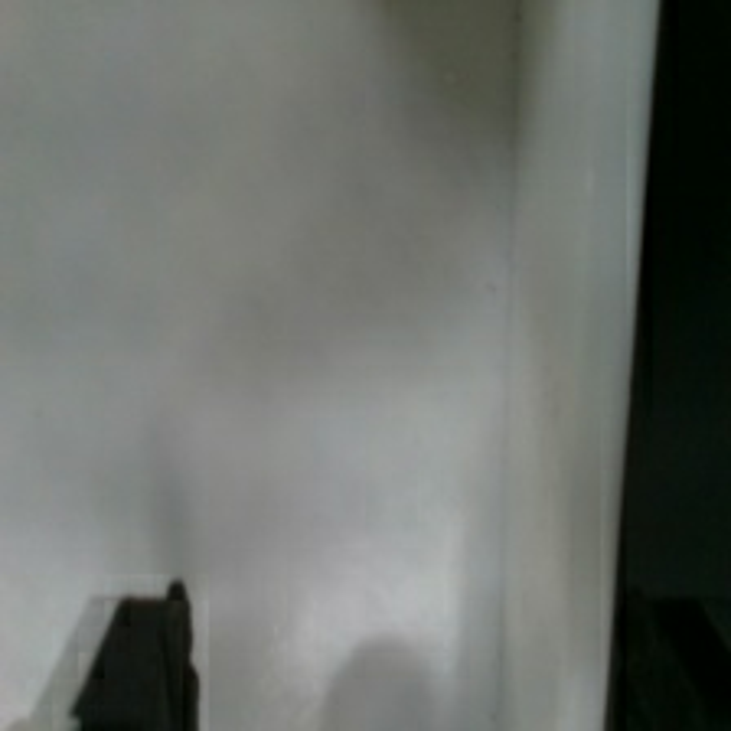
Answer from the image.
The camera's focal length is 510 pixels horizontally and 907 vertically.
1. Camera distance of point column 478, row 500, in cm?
around 9.6 centimeters
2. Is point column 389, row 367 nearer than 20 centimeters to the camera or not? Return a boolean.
true
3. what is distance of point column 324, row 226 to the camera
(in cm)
around 8.5 centimeters
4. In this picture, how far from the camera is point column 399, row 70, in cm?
around 8.1 centimeters
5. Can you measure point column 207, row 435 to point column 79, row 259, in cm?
around 2.5 centimeters
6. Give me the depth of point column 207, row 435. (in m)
around 0.090 meters
